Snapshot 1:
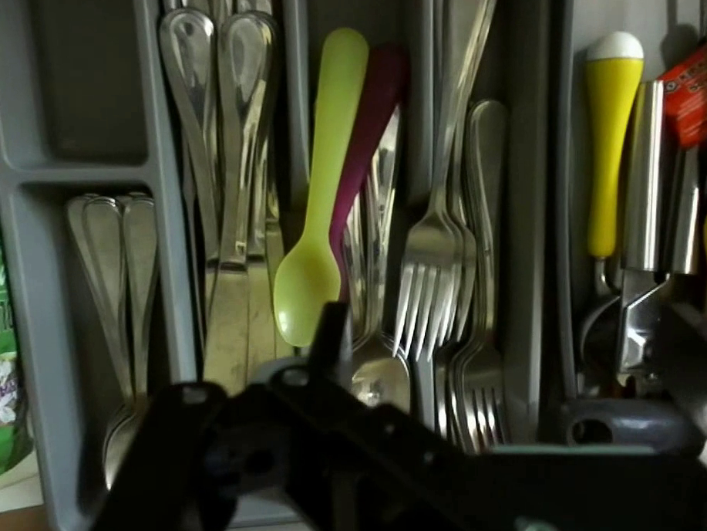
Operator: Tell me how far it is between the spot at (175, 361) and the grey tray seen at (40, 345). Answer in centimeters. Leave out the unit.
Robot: 6.4
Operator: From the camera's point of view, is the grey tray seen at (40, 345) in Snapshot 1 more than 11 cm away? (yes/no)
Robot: yes
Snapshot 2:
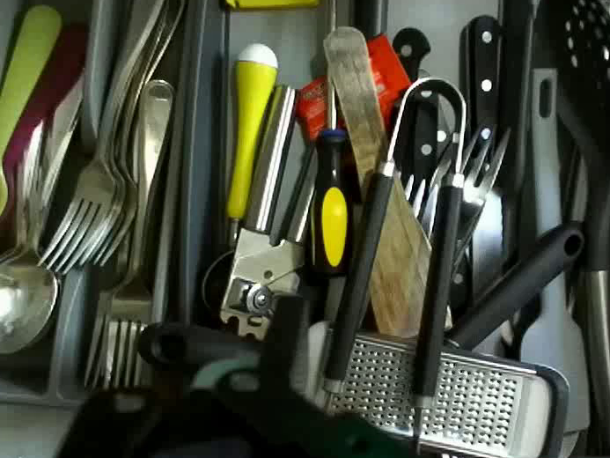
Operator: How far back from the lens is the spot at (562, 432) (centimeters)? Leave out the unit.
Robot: 39.6
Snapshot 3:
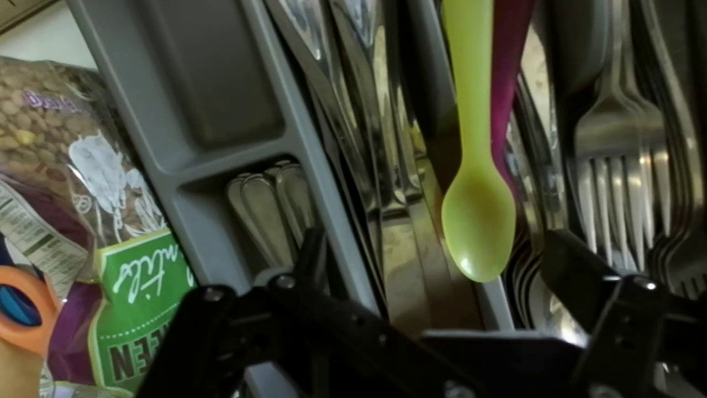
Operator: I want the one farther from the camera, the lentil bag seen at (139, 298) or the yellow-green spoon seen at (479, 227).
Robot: yellow-green spoon
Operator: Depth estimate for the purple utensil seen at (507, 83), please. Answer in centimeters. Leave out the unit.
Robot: 17.4
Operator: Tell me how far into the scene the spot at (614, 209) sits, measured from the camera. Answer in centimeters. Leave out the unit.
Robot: 18.6
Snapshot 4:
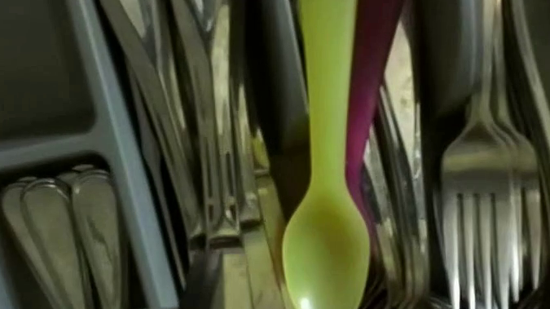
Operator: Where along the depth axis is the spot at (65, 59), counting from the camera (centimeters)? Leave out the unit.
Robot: 23.1
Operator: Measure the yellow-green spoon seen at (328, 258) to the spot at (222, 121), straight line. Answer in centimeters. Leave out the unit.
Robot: 6.4
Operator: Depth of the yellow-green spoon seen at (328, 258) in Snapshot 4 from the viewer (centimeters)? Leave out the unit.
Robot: 22.1
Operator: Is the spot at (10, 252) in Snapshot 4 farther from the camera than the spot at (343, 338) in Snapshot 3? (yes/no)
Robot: yes
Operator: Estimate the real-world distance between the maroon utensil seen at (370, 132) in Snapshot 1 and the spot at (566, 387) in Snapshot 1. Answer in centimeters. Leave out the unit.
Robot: 16.8
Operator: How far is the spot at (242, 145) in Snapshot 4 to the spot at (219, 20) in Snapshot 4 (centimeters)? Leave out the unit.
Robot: 4.5
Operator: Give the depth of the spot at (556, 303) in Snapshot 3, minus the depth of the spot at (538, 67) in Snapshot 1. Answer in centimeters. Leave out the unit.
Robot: -7.8
